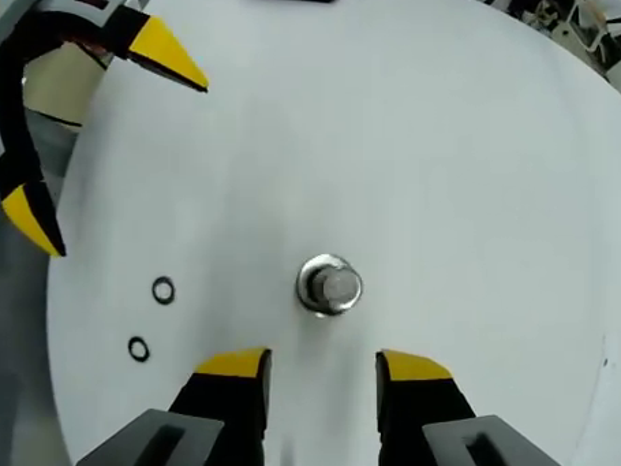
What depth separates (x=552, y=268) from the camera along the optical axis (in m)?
0.195

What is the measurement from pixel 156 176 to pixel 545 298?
33.5cm

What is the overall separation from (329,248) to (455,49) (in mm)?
245

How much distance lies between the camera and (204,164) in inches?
7.51

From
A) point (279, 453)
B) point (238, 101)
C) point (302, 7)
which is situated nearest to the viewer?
point (279, 453)

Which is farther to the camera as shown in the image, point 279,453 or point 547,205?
point 547,205

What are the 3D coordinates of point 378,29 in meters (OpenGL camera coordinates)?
(0.066, 0.197, -0.225)

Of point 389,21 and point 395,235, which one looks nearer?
point 395,235

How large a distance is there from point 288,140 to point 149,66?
4.36 inches

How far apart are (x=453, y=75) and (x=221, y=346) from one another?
298mm

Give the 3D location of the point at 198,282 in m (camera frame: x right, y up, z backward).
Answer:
(-0.073, -0.032, -0.177)

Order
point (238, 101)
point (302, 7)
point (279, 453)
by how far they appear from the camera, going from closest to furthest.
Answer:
point (279, 453), point (238, 101), point (302, 7)

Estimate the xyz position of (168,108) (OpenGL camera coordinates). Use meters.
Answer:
(-0.114, 0.099, -0.197)

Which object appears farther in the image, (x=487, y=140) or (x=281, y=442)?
(x=487, y=140)

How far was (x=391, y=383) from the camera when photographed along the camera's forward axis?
0.246 feet

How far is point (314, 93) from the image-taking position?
0.675ft

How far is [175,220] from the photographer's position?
0.599ft

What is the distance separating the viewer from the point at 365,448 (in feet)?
0.533

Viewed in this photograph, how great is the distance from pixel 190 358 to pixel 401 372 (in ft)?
0.473

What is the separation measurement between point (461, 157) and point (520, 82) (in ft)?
0.531

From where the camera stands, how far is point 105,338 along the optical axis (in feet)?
0.538

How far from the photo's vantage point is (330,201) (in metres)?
0.191

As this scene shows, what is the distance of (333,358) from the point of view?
0.570 ft
